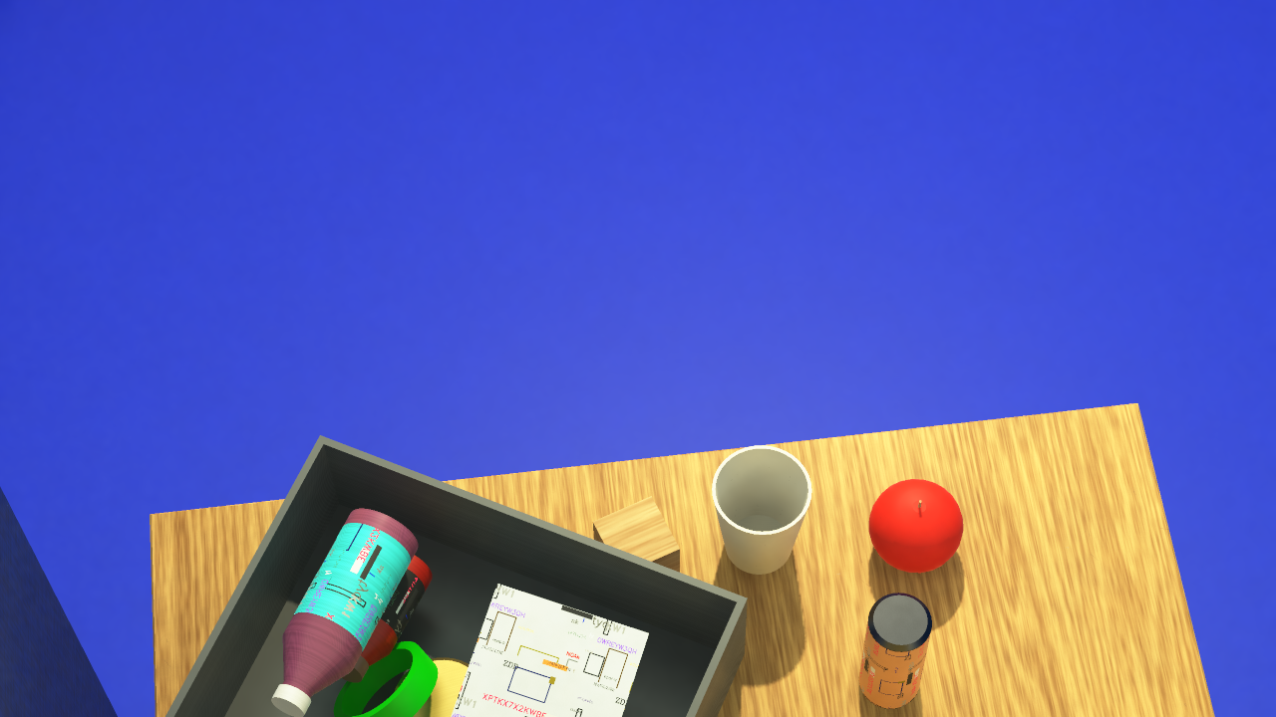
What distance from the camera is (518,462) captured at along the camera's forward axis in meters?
3.31

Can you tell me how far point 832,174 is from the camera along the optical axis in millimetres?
3521

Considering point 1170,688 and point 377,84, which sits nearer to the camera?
point 1170,688

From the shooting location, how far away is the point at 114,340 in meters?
3.41

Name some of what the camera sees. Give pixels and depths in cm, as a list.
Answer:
- can [894, 650]: 212.3 cm

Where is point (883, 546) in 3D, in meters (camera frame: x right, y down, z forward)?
(0.215, 0.164, 2.258)

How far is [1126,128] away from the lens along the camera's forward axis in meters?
3.55

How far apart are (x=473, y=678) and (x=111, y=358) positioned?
55.23 inches

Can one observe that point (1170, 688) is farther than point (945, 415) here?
No

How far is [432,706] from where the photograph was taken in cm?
220.3

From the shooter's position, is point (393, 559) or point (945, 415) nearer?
point (393, 559)

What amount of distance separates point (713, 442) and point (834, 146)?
0.49 meters

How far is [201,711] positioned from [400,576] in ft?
0.67

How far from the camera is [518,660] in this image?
214.1 centimetres

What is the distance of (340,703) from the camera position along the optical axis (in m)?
2.20

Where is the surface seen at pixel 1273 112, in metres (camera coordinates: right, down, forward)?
(0.877, -0.341, 3.561)

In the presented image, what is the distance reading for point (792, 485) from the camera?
2263mm

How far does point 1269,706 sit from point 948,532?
3.438ft
